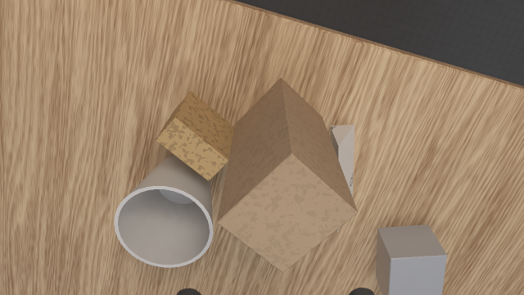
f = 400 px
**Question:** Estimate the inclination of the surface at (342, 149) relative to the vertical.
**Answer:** 27°

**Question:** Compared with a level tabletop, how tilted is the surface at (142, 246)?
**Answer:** 81°

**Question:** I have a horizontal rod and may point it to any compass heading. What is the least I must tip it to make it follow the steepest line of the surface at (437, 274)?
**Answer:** 0°

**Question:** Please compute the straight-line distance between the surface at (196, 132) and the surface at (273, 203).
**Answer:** 10.9 centimeters

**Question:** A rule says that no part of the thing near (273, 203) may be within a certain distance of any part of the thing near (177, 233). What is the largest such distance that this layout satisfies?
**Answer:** 4.2 centimeters

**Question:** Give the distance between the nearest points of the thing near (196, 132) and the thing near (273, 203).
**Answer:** 0.3 centimeters

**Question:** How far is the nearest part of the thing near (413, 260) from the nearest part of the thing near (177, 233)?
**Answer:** 17.2 centimeters

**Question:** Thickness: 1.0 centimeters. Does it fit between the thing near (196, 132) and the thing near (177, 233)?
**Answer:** yes

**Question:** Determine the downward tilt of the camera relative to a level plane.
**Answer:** 66°

